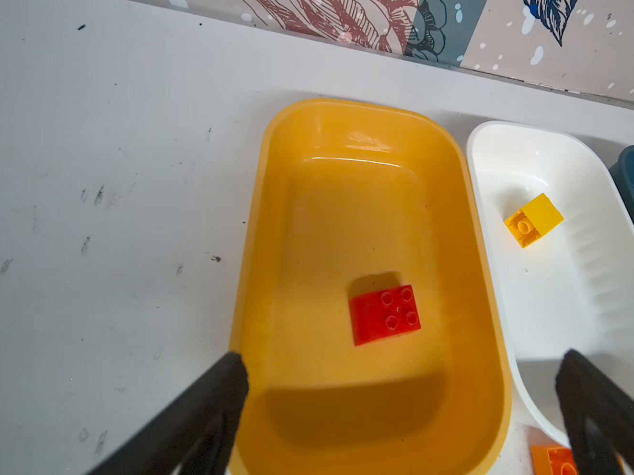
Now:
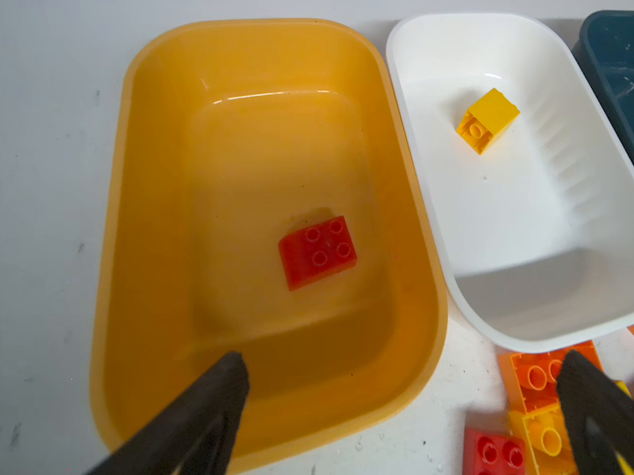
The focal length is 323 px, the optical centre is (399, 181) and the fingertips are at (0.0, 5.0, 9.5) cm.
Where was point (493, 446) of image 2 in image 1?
out of view
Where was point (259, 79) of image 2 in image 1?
[351, 147]
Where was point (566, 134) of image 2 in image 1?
[600, 245]
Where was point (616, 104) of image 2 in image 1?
out of view
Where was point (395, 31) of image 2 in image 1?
[474, 133]
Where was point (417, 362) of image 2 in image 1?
[480, 441]
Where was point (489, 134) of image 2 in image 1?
[537, 233]
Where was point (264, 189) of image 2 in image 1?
[341, 245]
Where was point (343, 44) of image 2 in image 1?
[430, 135]
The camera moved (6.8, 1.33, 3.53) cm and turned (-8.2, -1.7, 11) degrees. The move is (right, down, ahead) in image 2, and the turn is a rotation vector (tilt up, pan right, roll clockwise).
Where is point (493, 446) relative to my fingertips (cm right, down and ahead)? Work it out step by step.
Same point in image 1: out of view, so can't triangulate
Estimated depth ≈ 18.6 cm
Right of the camera ≈ 5.4 cm
Down from the camera ≈ 14.3 cm
From the fingertips = (right, down, depth) - fingertips = (5.4, 14.3, 18.6) - (0.0, 5.0, 9.5) = (5.4, 9.3, 9.1) cm
Between the fingers? no
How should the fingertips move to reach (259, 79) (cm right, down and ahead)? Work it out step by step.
Same point in image 1: (351, 147)
Lens distortion: small
With the camera's turn undone = (351, 147) rotated by (8.2, 1.7, -11) degrees = (350, 109)
Shift in x = 350 - 259 = 91 px
Pixels from centre = 350 - 399 = -49 px
Depth = (focal length · move right - pixels from centre · move ahead) / shift = (323 · 6.8 - (-49) · 3.53) / 91 = (2196.4 - (-172.97)) / 91 = 2369.37 / 91 = 26.0 cm
Right of the camera ≈ -11.3 cm
Down from the camera ≈ -7.7 cm
From the fingertips = (right, down, depth) - fingertips = (-11.3, -7.7, 26.0) - (0.0, 5.0, 9.5) = (-11.3, -12.7, 16.5) cm
Between the fingers? no
